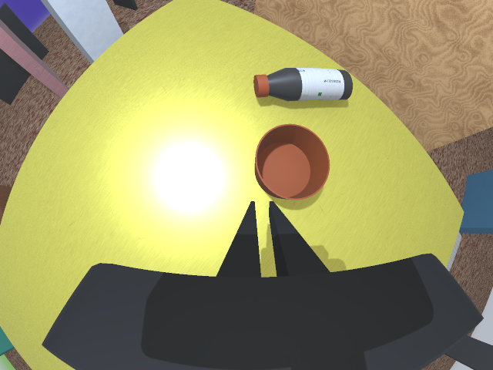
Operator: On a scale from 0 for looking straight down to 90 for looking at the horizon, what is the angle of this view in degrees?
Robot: About 9°
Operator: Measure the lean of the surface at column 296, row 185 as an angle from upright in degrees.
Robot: About 90°
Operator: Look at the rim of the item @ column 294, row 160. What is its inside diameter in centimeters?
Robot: About 7.7 centimetres
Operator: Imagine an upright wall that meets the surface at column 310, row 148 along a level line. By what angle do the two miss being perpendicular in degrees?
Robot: About 85°
